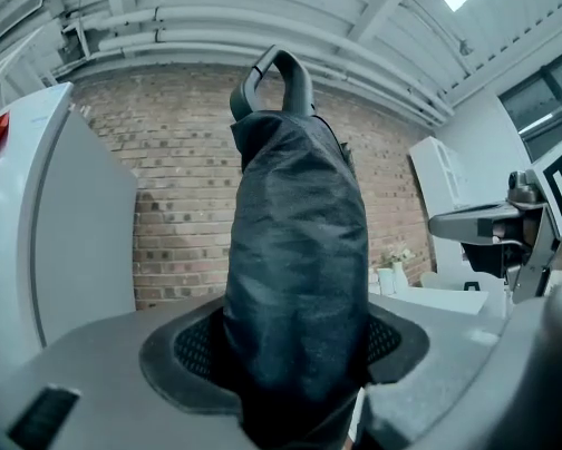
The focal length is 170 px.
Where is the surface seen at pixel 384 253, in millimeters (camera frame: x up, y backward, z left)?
(-218, -1085, -729)

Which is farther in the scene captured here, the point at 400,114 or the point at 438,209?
the point at 400,114

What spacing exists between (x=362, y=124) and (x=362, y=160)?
43.9 cm

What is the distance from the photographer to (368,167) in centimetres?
117.8

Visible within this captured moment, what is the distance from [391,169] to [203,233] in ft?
5.036

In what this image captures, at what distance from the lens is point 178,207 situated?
0.774 meters

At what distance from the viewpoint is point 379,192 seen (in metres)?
1.167

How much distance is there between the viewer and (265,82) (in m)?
1.044

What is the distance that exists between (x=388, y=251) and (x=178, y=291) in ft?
4.075

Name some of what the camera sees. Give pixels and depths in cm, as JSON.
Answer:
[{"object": "umbrella", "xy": [296, 275], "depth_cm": 7.3}]

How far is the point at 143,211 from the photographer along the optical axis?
0.718 m

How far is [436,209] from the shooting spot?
3.805ft

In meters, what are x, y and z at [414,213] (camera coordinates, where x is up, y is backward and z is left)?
(0.078, -1.268, -1.197)

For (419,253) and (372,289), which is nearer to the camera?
(372,289)

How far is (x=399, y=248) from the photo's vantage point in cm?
95.0

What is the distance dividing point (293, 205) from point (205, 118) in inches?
44.29

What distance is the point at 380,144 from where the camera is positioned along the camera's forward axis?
1.287 meters

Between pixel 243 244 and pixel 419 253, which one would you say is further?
pixel 419 253
